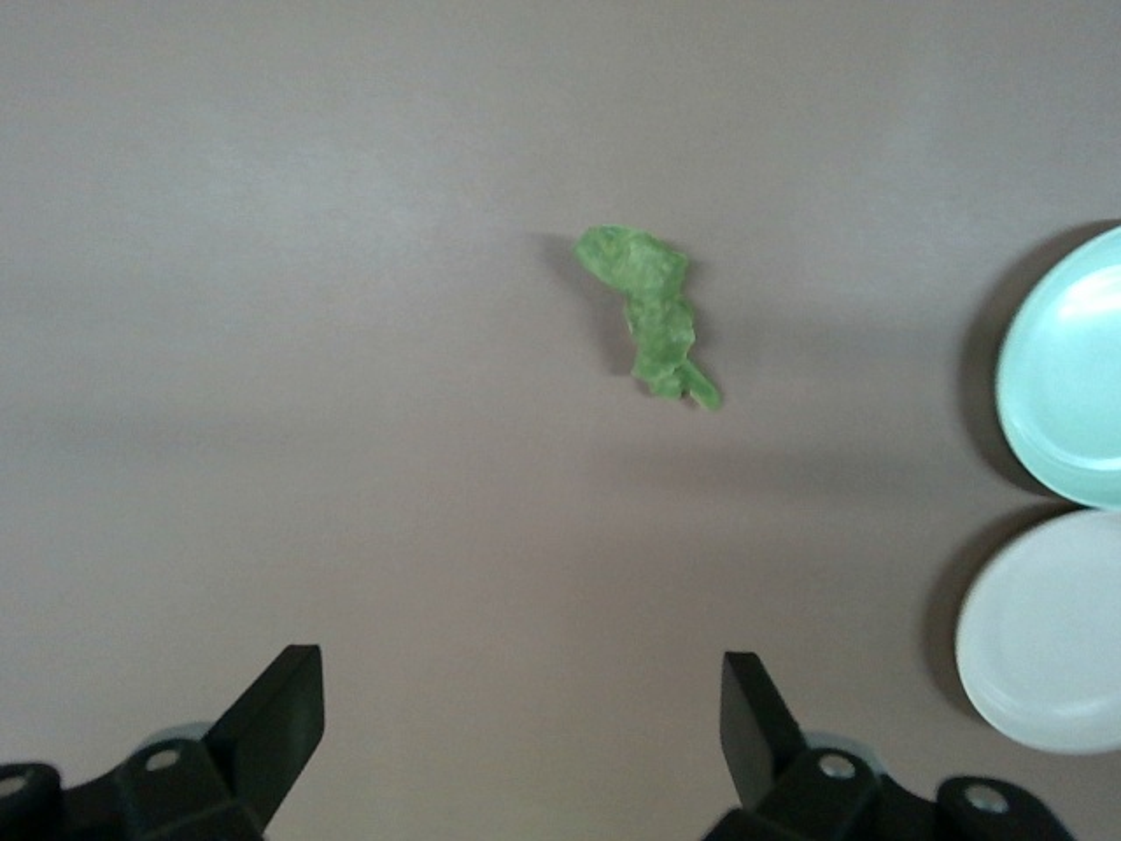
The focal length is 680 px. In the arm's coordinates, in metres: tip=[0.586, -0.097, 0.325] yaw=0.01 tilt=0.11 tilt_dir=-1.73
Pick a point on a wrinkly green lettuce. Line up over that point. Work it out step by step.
Wrinkly green lettuce: pixel (652, 314)
Where the gripper would land: (559, 423)
Error right in the image ≈ 0.061 m
Error up in the image ≈ 0.078 m
Image right, in the arm's axes = (cos(yaw), sin(yaw)) = (cos(0.01), sin(0.01)) = (1.000, 0.010)
Image up, in the arm's axes = (-sin(yaw), cos(yaw)) = (-0.010, 1.000)
Move = error right · image right + error up · image up = 0.061 · (1.000, 0.010) + 0.078 · (-0.010, 1.000) = (0.060, 0.079) m
Target = tip + move = (0.586, -0.097) + (0.060, 0.079) = (0.646, -0.018) m
Length of the move = √(0.060² + 0.079²) = 0.099 m
Lined up before moving (within 0.02 m)? 0.099 ≥ 0.02, so no
